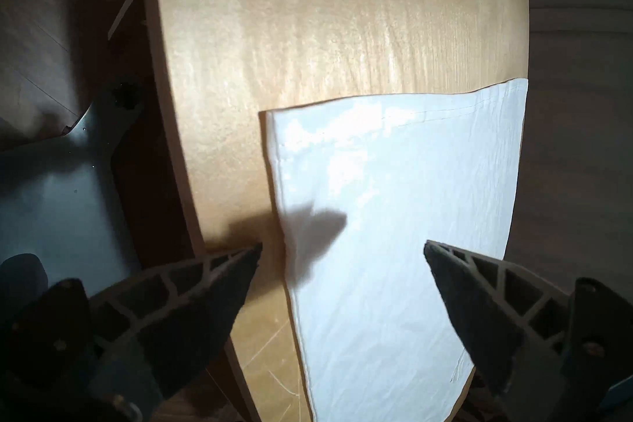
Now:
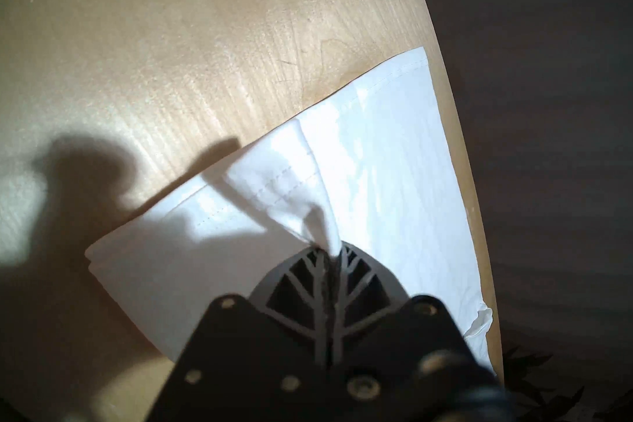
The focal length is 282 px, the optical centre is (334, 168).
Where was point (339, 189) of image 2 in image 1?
[495, 138]
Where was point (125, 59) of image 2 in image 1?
[473, 17]
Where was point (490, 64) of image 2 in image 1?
hidden
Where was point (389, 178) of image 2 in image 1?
[505, 148]
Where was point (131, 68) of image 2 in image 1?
[473, 23]
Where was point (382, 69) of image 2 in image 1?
[516, 81]
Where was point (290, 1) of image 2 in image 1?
[504, 24]
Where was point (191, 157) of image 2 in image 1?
[474, 81]
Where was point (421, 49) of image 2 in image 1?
[528, 80]
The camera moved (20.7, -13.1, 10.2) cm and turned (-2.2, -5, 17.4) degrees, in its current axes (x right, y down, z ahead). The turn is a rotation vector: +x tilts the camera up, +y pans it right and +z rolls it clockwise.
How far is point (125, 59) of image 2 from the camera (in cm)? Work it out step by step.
Same point in image 1: (473, 17)
Lens distortion: too large to triangulate
Depth by eye ≈ 12.8 cm
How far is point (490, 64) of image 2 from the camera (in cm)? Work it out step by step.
Same point in image 1: hidden, so can't triangulate
Depth by eye ≈ 76.6 cm
